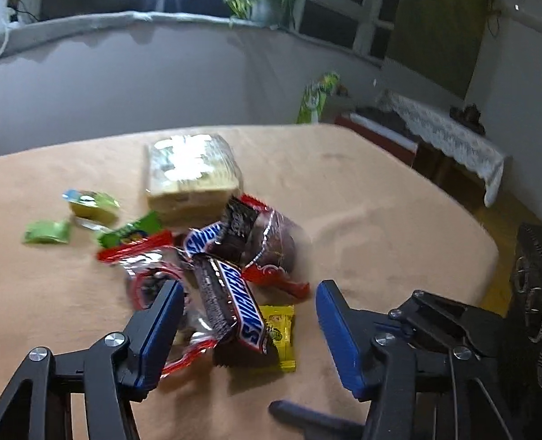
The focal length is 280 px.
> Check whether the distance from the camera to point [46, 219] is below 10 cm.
No
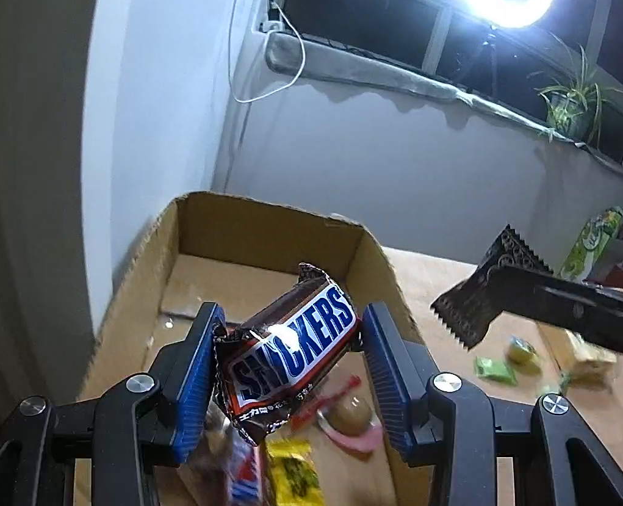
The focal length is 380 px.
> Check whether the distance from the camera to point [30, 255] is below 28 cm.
Yes
